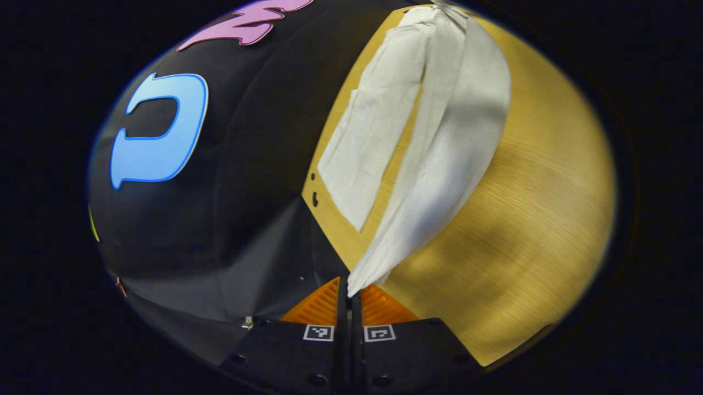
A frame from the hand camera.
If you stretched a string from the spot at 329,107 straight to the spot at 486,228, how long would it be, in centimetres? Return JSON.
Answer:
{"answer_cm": 48.9}
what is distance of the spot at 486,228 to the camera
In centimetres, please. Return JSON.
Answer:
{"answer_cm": 14.3}
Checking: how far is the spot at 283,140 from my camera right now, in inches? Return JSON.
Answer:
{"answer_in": 16.0}
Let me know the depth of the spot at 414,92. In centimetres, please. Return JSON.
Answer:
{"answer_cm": 22.1}
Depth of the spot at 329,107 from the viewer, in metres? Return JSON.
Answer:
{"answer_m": 0.432}
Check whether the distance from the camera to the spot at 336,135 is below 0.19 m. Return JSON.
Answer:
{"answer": false}
